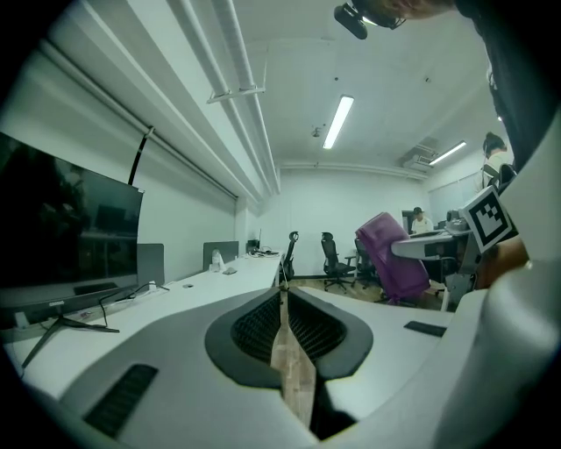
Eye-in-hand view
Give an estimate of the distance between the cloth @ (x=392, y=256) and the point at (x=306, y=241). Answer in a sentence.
The cloth @ (x=392, y=256) and the point at (x=306, y=241) sit about 3.03 metres from each other.
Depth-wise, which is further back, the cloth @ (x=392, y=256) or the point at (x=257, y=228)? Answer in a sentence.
Of the cloth @ (x=392, y=256) and the point at (x=257, y=228), the one sitting further away is the point at (x=257, y=228).
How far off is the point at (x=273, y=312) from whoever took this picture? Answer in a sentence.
The point at (x=273, y=312) appears at a camera distance of 0.09 metres.
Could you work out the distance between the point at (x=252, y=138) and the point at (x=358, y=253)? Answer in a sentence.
From the point at (x=252, y=138) to the point at (x=358, y=253) it is 3.06 metres.
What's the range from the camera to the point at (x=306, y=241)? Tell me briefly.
The camera depth at the point at (x=306, y=241) is 3.16 metres.
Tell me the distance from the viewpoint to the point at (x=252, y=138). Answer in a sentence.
The distance from the camera to the point at (x=252, y=138) is 1.96 metres.
